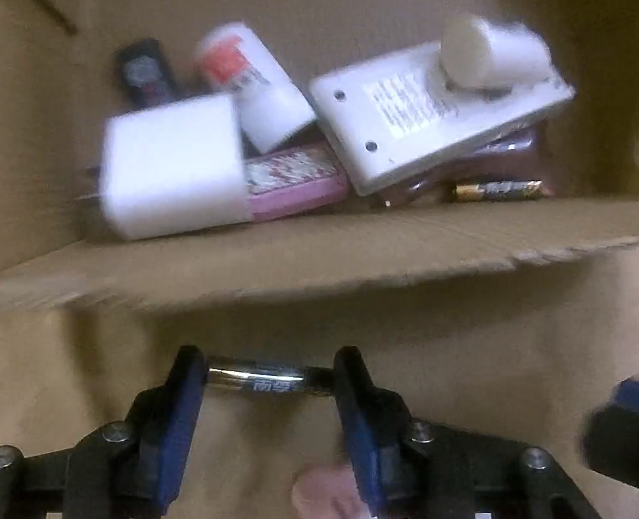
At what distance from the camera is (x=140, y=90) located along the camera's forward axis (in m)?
0.137

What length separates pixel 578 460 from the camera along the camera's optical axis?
0.161m

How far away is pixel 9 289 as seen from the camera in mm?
65

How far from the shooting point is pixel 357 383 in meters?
0.103

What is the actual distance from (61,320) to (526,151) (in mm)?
228

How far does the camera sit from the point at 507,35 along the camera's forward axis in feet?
0.414

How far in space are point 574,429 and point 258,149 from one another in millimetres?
204

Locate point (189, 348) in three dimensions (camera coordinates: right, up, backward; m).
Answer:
(-0.037, -0.026, -0.110)

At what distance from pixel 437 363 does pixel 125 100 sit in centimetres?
17.0

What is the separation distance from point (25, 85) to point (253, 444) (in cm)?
15.2

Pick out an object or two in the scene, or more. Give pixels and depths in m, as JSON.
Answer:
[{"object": "battery", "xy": [264, 380], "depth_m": 0.115}, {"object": "pink case", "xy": [294, 186], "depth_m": 0.145}, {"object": "tan blanket", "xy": [564, 328], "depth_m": 0.171}, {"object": "white charger plug", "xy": [169, 168], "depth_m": 0.110}, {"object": "pink hair clip", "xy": [337, 512], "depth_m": 0.125}, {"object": "white bottle", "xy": [493, 53], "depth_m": 0.120}]

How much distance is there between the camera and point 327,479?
0.442 ft

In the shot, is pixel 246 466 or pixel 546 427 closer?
pixel 246 466

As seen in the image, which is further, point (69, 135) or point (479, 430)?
point (479, 430)

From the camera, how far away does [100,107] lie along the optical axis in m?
0.142

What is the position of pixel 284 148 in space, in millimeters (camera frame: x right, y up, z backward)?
(-13, 44, -152)

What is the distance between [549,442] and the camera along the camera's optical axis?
0.526ft

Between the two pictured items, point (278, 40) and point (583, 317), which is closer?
point (278, 40)
